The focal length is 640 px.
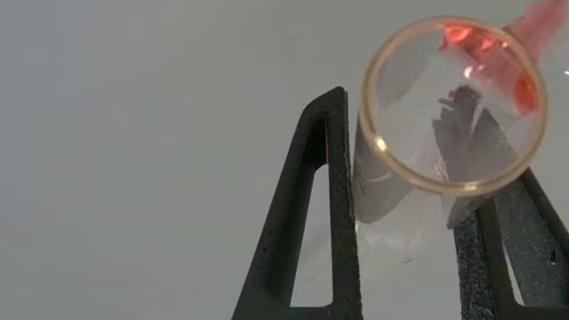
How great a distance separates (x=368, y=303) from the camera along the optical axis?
0.418m

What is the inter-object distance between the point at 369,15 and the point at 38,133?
23.5 centimetres

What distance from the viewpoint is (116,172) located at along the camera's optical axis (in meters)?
0.438

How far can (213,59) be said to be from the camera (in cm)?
40.7

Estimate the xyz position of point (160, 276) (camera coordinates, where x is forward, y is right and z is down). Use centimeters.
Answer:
(44.8, -8.3, 7.9)

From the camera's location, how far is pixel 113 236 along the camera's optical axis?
449 mm

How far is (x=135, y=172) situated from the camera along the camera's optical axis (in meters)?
0.435

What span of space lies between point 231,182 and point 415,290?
0.139 meters

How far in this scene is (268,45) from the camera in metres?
0.398

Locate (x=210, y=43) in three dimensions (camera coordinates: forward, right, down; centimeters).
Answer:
(40.5, -4.5, -7.4)

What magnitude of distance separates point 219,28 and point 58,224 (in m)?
0.179

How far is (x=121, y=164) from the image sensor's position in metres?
0.436

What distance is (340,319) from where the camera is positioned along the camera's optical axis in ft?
0.268

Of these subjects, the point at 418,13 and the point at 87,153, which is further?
the point at 87,153

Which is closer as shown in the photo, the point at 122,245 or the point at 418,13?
the point at 418,13

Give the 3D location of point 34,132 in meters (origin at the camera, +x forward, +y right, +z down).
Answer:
(0.445, -0.167, -0.019)

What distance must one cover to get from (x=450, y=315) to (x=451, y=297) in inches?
0.48

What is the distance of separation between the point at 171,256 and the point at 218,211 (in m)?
0.048

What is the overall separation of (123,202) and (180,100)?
3.23 inches

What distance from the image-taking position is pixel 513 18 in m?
0.364
